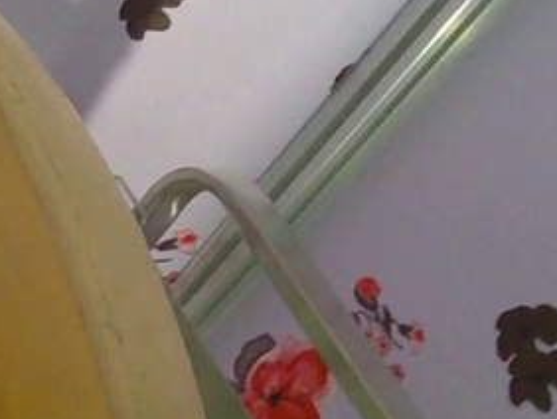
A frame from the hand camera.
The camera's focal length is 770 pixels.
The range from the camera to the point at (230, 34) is 44.1 cm.
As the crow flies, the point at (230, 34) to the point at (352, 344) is 22.6 cm.
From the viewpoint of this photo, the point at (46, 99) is 7.7 cm away.
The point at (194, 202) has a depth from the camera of 53.8 cm.
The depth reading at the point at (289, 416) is 54.1 cm.
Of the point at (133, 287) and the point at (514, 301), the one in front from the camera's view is the point at (133, 287).
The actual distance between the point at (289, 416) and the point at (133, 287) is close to 49.0 cm.
